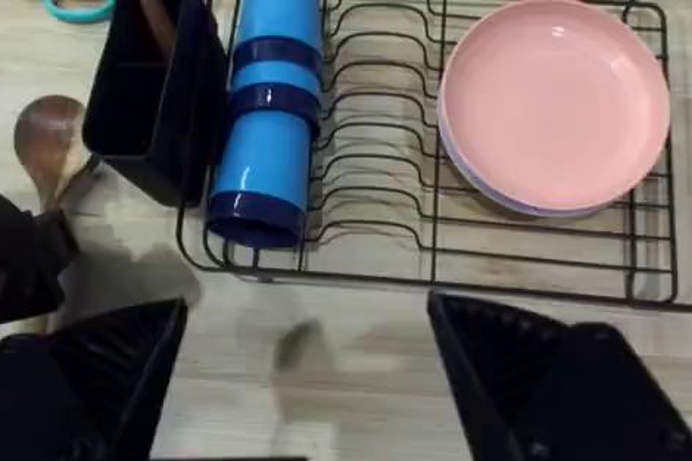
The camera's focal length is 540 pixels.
How much is the width of the blue cylinder at <261, 183> in inches?
Roughly 2.6in
closest to cam between the blue cylinder at <261, 183> and the pink plate at <552, 89>?
The blue cylinder
Estimate the physical length of the blue cylinder at <261, 183> from the picture. Give it in inches.
Roughly 4.4in
